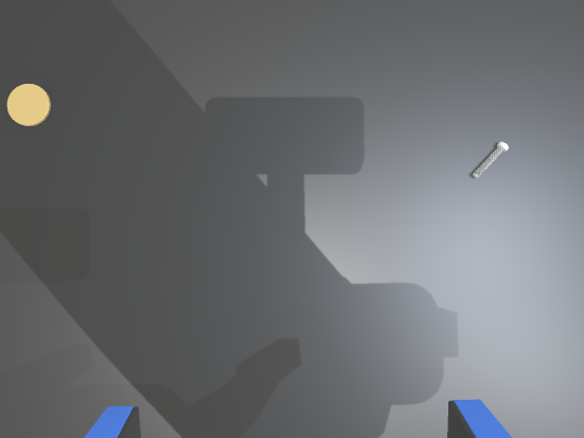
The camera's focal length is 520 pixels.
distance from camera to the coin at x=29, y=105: 23.0cm.
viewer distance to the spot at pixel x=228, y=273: 23.0cm.
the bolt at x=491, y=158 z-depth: 22.9cm.
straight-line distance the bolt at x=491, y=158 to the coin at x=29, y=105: 20.8cm.
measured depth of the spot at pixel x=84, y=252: 22.9cm.
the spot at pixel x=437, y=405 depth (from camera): 22.8cm.
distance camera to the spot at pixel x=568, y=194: 23.2cm.
